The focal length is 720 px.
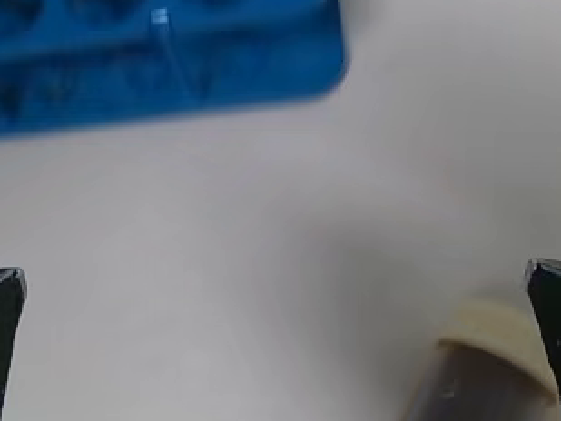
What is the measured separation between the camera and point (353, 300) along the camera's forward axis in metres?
0.208

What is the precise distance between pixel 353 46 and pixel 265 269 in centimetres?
8.6

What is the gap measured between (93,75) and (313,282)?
107mm

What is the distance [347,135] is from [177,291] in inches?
2.90

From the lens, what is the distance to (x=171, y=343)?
21.0 centimetres

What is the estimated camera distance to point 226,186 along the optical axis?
23.2 cm

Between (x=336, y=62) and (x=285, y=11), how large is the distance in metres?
0.037

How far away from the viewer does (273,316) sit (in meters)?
0.209

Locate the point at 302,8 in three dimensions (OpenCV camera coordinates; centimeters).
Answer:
(0.6, -5.7, 20.6)

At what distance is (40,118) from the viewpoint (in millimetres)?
242

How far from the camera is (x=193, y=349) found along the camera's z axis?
208 millimetres

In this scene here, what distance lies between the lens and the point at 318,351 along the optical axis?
0.664 ft

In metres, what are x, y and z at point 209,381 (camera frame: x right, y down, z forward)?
(-0.020, 0.049, 0.203)

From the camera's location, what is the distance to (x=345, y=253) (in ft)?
0.704

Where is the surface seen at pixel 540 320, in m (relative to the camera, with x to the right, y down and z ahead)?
(0.035, 0.015, 0.100)

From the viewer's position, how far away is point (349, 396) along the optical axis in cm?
19.5

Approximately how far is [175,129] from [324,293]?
7.9 centimetres

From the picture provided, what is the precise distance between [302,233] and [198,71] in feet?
0.224
